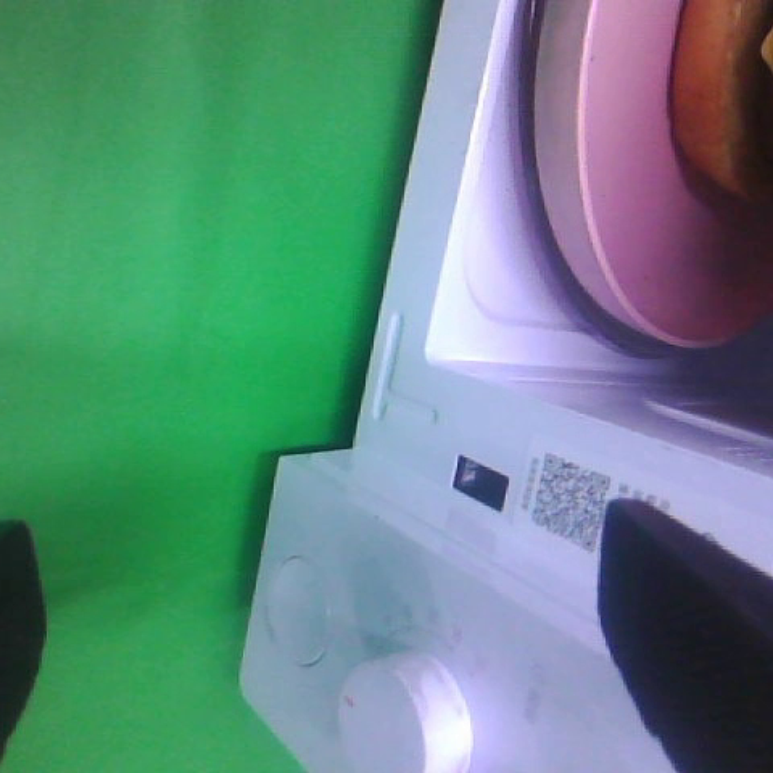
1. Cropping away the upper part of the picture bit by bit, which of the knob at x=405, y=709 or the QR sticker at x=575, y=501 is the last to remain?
the knob
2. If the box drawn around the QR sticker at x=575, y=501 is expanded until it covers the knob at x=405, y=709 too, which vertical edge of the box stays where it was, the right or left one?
right
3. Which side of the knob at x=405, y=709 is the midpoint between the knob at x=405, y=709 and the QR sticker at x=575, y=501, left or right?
right
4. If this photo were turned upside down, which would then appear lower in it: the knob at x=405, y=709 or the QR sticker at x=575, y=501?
the QR sticker
